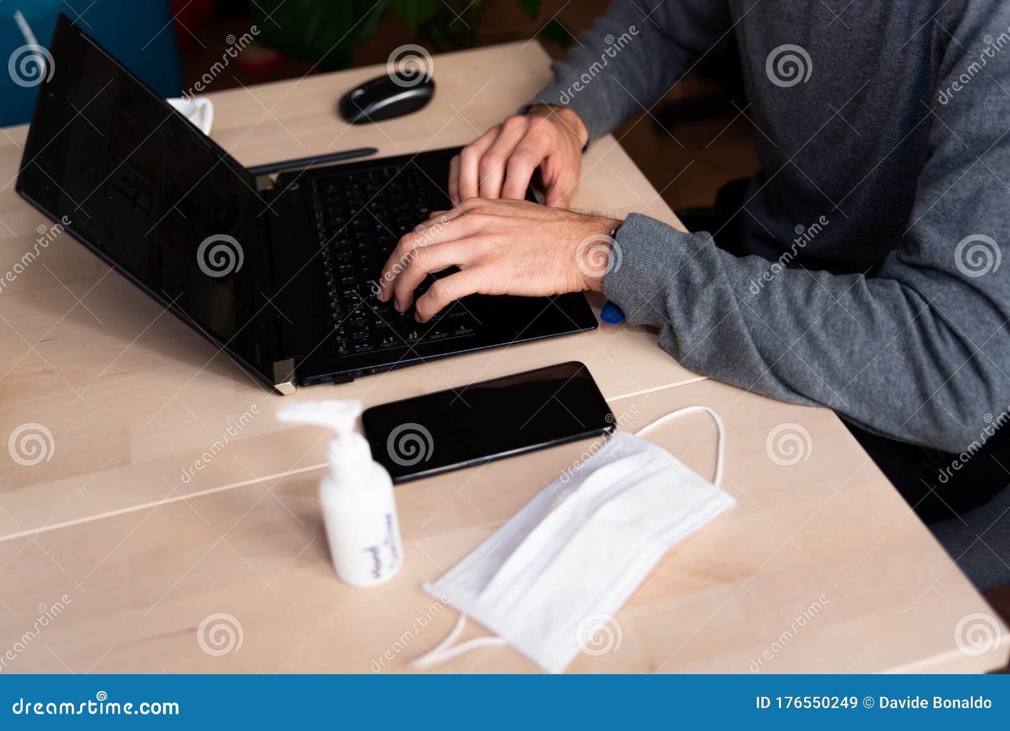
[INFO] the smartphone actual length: 14 centimeters
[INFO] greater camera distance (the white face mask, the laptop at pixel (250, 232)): The laptop
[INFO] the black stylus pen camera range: 101 centimeters
